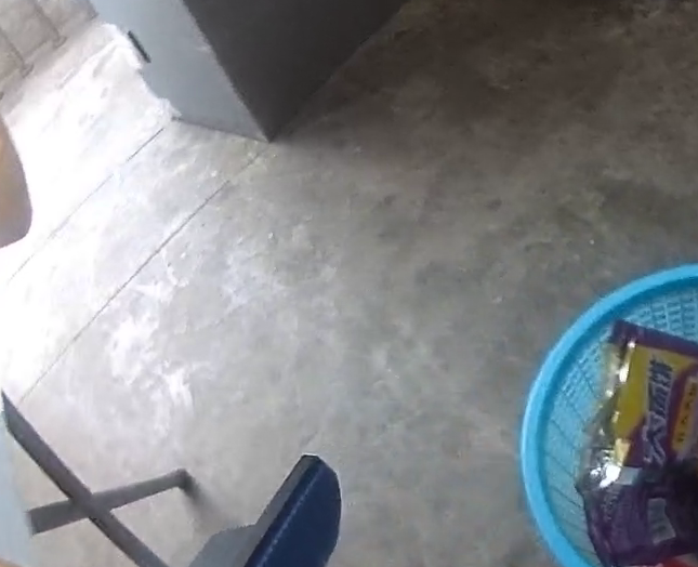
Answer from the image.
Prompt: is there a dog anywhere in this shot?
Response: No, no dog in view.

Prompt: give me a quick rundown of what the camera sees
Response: The camera looks down at a worn, stained concrete floor, with bright light coming in from the left. A blue plastic basket holding purple and yellow packaging sits at the lower right. There's a grey panel or door at the top and dark metal legs with a dark blue piece near the bottom.

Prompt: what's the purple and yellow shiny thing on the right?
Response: Looks like a food packet or wrapper

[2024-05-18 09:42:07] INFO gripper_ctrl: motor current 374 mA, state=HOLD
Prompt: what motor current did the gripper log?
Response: 374 mA

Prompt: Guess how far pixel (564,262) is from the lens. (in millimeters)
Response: 719 millimetres

